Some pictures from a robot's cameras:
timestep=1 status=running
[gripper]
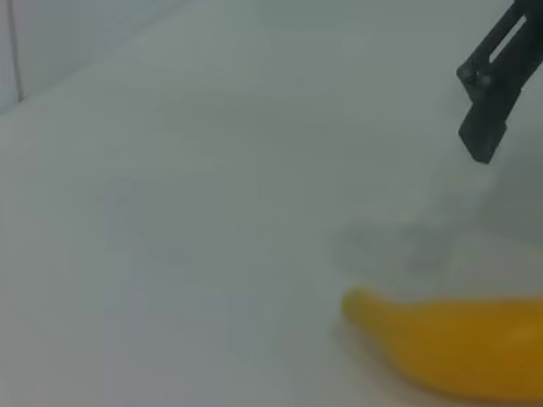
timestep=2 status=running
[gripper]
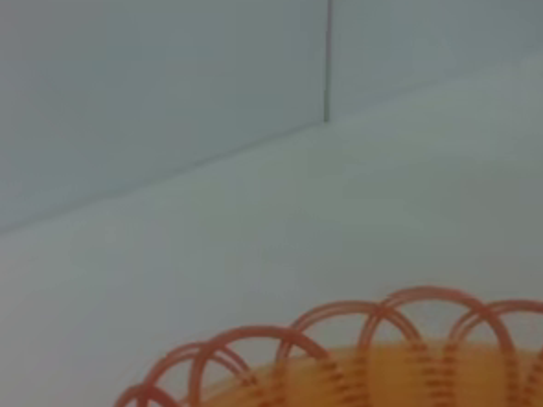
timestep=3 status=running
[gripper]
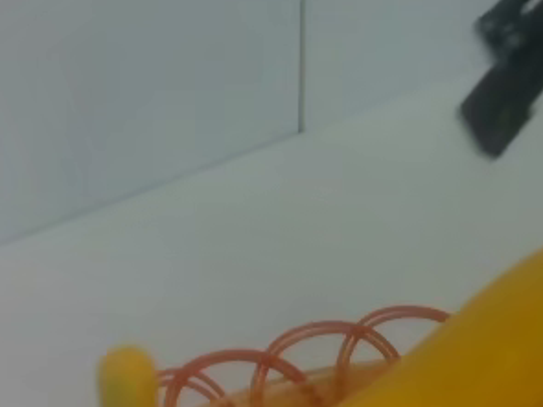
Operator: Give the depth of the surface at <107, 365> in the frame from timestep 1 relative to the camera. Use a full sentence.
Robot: The camera is separated from the surface at <107, 365> in the frame from timestep 1 by 442 mm.
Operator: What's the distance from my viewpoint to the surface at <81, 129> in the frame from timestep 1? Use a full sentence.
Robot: The surface at <81, 129> in the frame from timestep 1 lies at roughly 652 mm from the camera.
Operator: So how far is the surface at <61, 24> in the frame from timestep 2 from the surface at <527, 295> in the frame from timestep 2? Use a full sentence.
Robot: distance from the surface at <61, 24> in the frame from timestep 2 to the surface at <527, 295> in the frame from timestep 2 is roughly 252 mm
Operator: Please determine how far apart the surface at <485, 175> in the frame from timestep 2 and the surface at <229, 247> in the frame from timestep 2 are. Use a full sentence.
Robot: Taking depth into account, the surface at <485, 175> in the frame from timestep 2 and the surface at <229, 247> in the frame from timestep 2 are 182 mm apart.
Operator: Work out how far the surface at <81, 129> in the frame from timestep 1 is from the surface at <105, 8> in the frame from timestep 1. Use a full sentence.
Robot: The actual distance between the surface at <81, 129> in the frame from timestep 1 and the surface at <105, 8> in the frame from timestep 1 is close to 141 mm.
